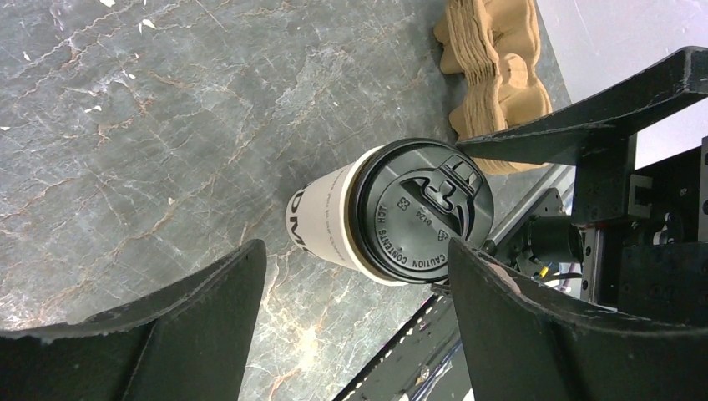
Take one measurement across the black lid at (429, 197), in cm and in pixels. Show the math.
True size ≈ 8.6 cm
Edge pixels: (366, 257), (471, 159)
Size in the image = √((471 − 366)² + (257 − 159)²) = 144 px
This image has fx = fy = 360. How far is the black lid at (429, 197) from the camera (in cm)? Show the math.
Depth = focal length × true size ÷ size in the image = 360 × 8.6 ÷ 144 = 21.5 cm
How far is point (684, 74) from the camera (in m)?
0.14
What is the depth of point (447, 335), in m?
0.40
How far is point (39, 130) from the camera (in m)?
0.22
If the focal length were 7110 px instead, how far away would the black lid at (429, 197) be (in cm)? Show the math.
Depth = focal length × true size ÷ size in the image = 7110 × 8.6 ÷ 144 = 424.6 cm
